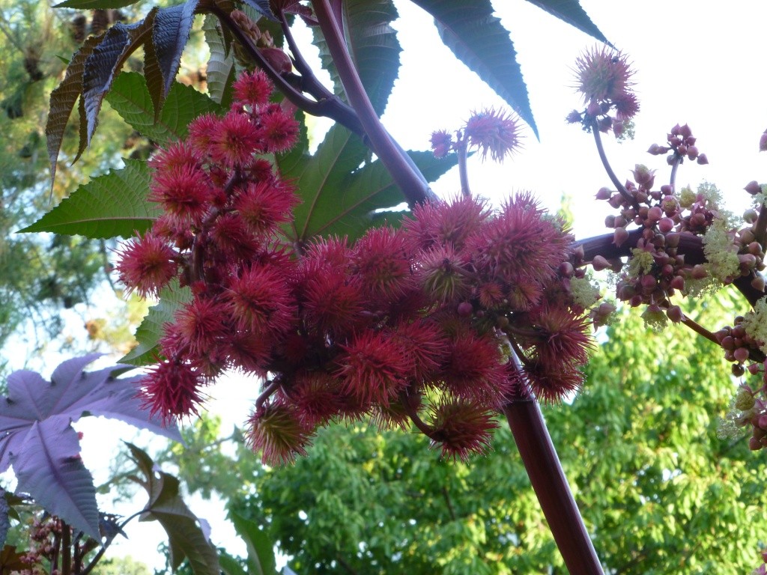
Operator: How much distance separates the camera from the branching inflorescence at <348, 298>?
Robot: 37.7 centimeters
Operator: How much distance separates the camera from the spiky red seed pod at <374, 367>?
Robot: 36.5 centimeters
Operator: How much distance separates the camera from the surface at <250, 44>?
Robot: 44.3 centimeters
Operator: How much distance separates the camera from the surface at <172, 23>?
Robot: 39.4 centimeters
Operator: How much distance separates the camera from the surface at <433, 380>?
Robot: 39.3 centimeters
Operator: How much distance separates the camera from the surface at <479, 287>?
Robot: 38.7 centimeters
